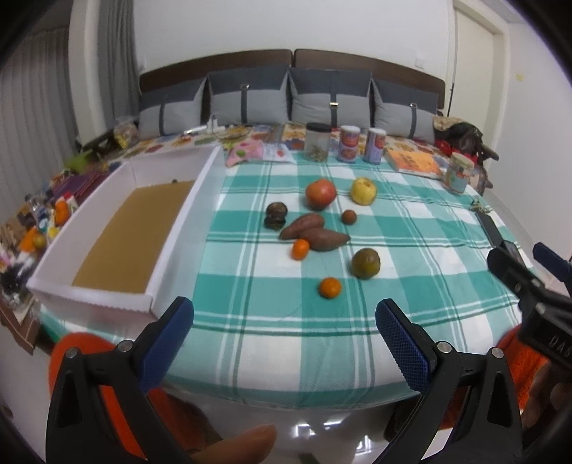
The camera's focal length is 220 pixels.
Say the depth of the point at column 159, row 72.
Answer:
about 46.9 inches
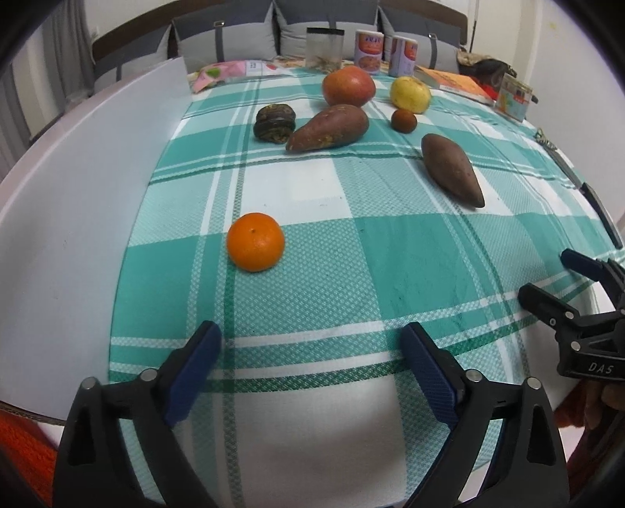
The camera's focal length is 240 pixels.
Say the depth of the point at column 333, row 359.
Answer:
about 4.2 inches
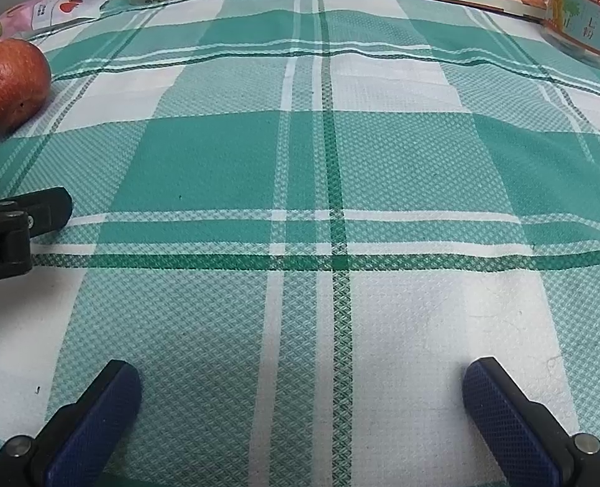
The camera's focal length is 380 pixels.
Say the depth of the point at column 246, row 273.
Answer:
about 5.2 inches
